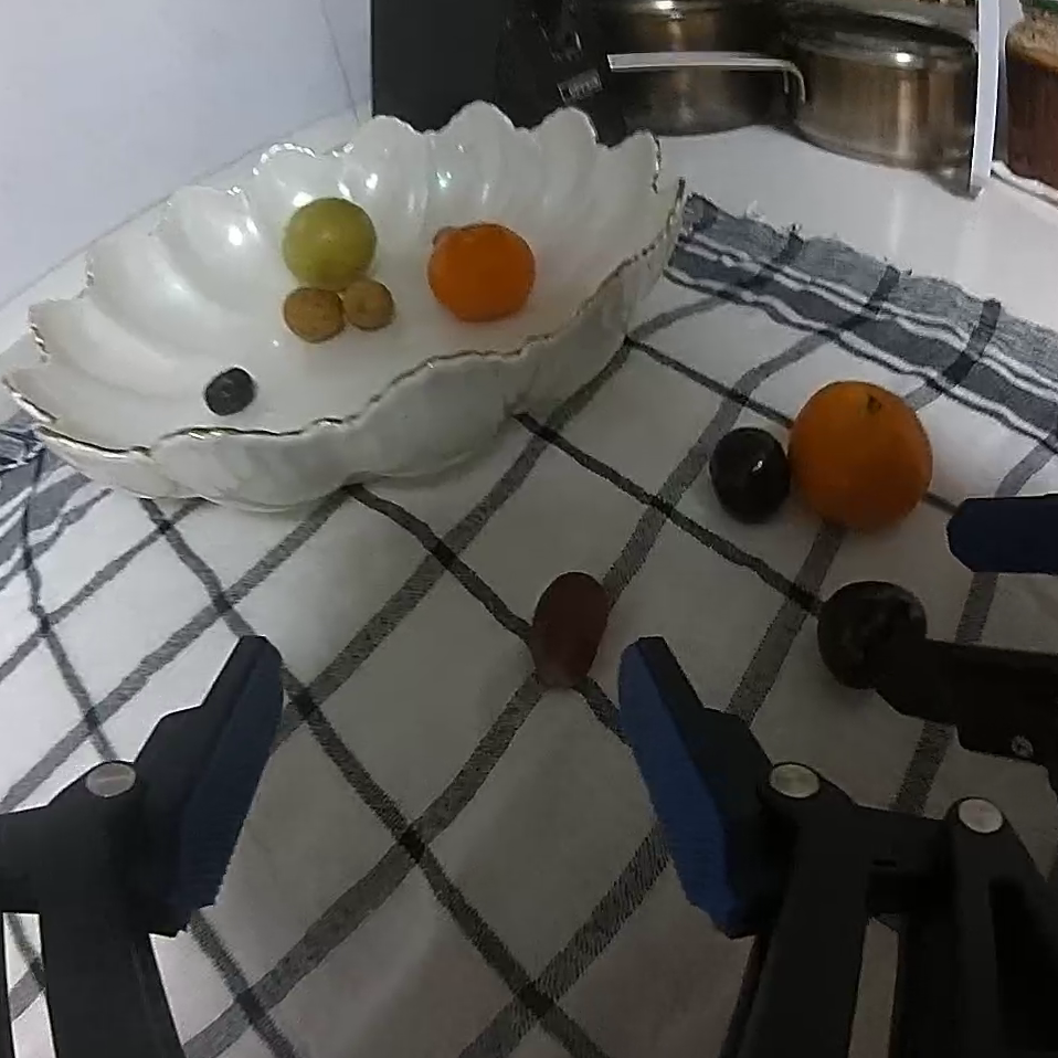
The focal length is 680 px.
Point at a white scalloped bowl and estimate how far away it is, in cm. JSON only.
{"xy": [347, 432], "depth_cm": 17.0}
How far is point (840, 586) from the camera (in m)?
0.168
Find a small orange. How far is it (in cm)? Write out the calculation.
Pixel: (482, 272)
Edge pixels: (427, 273), (536, 273)
Size in the image = 536 - 427 = 109 px
Actual size ≈ 4.5 cm
Distance = focal length * actual size / size in the image = 680 * 4.5 / 109 = 28.1 cm
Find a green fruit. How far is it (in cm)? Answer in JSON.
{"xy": [330, 239], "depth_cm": 30.9}
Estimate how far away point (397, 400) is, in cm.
16.1
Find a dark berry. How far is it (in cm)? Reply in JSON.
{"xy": [228, 390], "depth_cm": 27.3}
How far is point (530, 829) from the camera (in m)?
0.144
